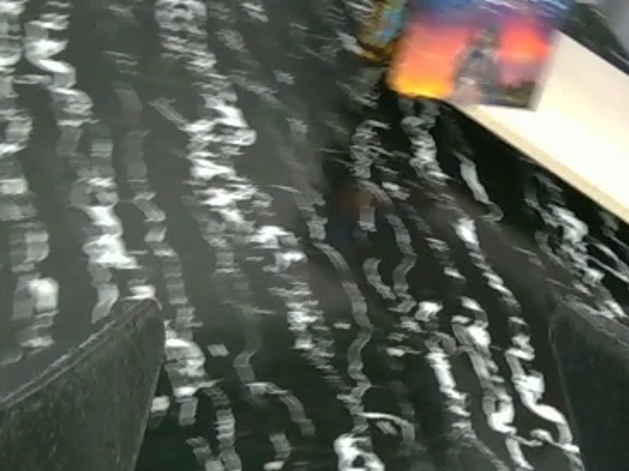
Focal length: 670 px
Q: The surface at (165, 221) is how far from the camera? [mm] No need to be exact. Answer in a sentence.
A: It's roughly 565 mm from the lens.
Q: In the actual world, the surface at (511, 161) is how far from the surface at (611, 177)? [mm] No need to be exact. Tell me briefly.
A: Best guess: 110 mm.
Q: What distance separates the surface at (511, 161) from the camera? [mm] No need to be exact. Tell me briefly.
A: About 704 mm from the camera.
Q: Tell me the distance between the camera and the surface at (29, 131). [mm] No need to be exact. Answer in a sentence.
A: It's about 585 mm away.
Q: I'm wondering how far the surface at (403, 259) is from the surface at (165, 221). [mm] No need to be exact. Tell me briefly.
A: Estimated: 208 mm.
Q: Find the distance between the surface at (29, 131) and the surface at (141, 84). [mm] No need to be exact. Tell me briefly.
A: Roughly 111 mm in a straight line.
